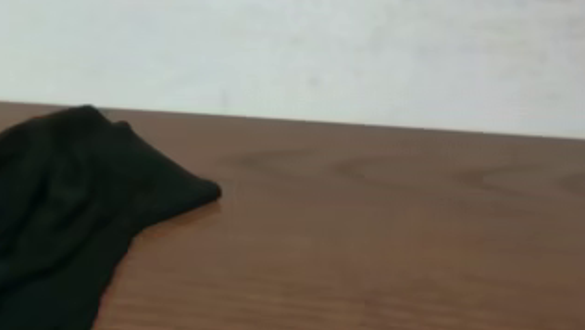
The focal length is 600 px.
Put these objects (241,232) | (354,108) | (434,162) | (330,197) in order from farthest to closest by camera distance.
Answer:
(354,108) → (434,162) → (330,197) → (241,232)

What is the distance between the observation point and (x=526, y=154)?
1.979 ft

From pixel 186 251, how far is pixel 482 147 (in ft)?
1.107

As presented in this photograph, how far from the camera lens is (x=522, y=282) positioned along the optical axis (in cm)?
42.0

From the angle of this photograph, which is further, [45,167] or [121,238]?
[45,167]

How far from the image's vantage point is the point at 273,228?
17.74 inches

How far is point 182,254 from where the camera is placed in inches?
16.21

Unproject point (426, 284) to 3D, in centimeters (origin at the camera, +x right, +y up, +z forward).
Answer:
(8.9, -8.0, 40.7)

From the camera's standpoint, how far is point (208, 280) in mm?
390

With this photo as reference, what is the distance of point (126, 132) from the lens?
55.3cm

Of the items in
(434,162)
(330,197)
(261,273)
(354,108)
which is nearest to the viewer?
(261,273)

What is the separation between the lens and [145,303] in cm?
36.3

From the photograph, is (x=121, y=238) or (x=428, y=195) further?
(x=428, y=195)

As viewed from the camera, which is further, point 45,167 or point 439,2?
point 439,2

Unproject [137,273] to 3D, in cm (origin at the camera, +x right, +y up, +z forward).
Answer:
(-10.2, -7.1, 38.9)

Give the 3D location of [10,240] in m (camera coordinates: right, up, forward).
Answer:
(-0.186, -0.049, 0.382)

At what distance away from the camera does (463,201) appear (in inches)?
20.21

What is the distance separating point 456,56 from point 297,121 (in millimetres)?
169

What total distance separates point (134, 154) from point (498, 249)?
0.306m

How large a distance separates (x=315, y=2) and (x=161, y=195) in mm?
245

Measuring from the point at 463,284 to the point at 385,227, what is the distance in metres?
0.078

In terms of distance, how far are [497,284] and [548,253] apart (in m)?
0.065

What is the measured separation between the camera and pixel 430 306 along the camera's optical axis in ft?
1.266
